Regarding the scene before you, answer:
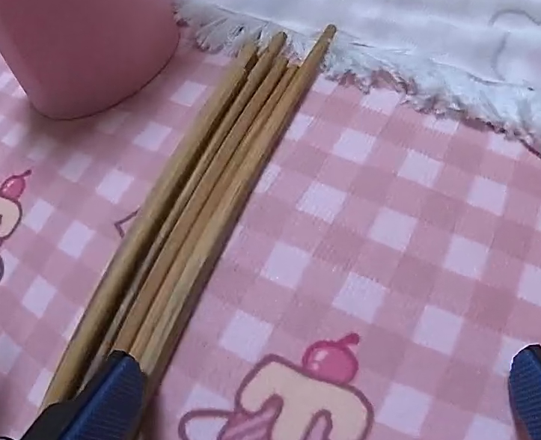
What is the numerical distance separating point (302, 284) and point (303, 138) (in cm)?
5.4

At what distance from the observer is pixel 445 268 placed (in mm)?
127

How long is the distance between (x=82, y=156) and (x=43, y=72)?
39mm

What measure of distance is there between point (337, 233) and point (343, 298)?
21 mm

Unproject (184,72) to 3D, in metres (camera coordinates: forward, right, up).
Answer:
(0.188, -0.037, 0.062)

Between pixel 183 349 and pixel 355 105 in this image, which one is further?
pixel 355 105

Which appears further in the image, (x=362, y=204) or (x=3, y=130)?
(x=3, y=130)

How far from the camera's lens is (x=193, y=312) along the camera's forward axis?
5.26 inches

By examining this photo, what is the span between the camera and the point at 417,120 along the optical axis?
15.5 centimetres

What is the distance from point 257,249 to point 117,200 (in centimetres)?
5.6

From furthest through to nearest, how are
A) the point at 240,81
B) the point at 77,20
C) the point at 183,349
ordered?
the point at 240,81, the point at 77,20, the point at 183,349

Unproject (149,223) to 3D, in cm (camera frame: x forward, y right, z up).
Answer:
(14.5, -3.9, -0.1)

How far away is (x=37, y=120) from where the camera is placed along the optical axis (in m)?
0.19

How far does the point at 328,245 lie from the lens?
137 millimetres

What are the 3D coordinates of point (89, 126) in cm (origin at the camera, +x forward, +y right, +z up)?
(18.2, -7.7, 3.9)

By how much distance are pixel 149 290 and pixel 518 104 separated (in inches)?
5.53

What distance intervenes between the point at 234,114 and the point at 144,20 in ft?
0.19

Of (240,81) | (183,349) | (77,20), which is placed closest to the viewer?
(183,349)

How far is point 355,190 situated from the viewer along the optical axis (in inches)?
5.71

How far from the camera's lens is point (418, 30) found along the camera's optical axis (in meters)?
0.18

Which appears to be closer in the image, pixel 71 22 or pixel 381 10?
pixel 71 22

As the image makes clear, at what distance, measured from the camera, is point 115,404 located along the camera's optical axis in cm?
9.9

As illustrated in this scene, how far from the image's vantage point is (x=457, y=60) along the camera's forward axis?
0.16m
